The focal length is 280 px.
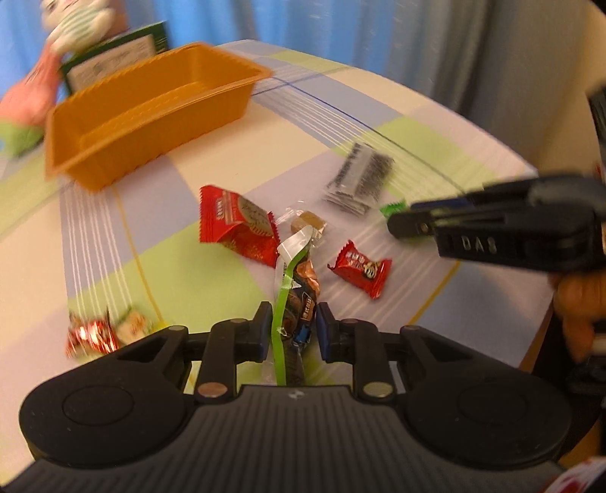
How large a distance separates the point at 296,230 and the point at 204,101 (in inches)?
6.92

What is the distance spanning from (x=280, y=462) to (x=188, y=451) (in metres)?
0.017

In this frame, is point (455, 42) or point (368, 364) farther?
point (455, 42)

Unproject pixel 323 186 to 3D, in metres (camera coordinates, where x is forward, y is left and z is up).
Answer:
(0.252, -0.025, 0.048)

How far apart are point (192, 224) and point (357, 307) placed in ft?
0.479

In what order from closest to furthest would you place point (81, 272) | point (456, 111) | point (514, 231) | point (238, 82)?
point (514, 231) → point (81, 272) → point (238, 82) → point (456, 111)

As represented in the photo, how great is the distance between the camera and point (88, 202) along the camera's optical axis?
24.5 cm

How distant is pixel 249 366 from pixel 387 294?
103mm

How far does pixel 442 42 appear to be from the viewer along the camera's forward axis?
0.764m

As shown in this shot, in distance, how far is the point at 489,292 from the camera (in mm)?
182

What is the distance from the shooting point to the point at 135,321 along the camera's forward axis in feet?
0.521

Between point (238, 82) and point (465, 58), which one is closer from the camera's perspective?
point (238, 82)

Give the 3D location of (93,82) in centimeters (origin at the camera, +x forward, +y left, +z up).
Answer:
(32.4, 33.5, 25.9)

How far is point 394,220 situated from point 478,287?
0.288ft

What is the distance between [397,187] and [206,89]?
324 millimetres

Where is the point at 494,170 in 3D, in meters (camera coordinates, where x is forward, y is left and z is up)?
(0.275, -0.243, 0.084)

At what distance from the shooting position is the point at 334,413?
0.052 meters

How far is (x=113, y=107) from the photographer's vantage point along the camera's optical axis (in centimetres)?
32.9

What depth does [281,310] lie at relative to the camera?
5.46 inches

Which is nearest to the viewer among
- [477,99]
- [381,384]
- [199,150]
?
[381,384]

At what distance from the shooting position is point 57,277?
18.8 cm

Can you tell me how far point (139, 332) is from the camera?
0.155 m

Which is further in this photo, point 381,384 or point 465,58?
point 465,58
